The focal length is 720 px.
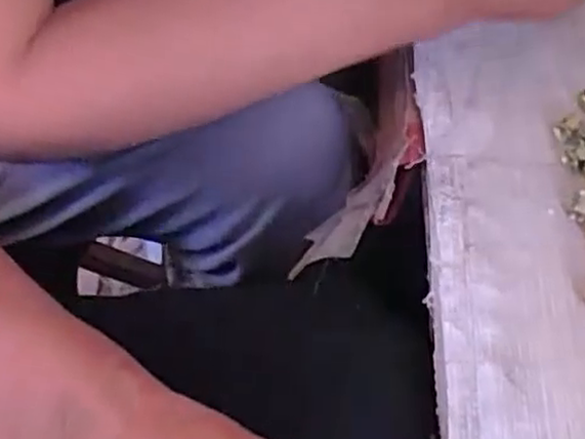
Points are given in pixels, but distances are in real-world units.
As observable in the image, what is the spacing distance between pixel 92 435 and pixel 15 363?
0.042 meters

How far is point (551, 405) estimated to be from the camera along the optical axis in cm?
29.8

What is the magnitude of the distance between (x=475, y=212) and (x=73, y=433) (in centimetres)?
19.8

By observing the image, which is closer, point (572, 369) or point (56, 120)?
point (572, 369)

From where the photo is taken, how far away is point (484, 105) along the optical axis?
1.244 feet

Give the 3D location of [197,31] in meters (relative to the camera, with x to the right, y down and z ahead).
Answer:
(-0.050, -0.099, 0.373)

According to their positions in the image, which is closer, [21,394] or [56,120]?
[21,394]

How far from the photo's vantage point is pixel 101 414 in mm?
230

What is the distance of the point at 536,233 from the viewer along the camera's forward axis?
1.102 ft

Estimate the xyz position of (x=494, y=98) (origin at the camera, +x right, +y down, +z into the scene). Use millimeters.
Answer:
(110, -66, 382)

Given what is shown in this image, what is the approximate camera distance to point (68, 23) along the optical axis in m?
0.366

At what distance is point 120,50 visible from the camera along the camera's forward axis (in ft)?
1.215

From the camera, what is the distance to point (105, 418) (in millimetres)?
229

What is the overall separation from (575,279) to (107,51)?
0.831ft

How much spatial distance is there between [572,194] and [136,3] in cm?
24.0

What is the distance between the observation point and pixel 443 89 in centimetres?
38.6

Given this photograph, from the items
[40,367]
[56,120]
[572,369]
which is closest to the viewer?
[40,367]

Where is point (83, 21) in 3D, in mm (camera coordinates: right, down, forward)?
(-107, -102, 369)

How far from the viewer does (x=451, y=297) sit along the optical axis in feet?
1.046

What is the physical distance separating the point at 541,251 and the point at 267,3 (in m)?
0.184

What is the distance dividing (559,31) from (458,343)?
0.711 feet

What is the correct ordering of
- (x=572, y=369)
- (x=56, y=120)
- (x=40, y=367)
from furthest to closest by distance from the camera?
1. (x=56, y=120)
2. (x=572, y=369)
3. (x=40, y=367)

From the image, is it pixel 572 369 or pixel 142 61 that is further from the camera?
pixel 142 61
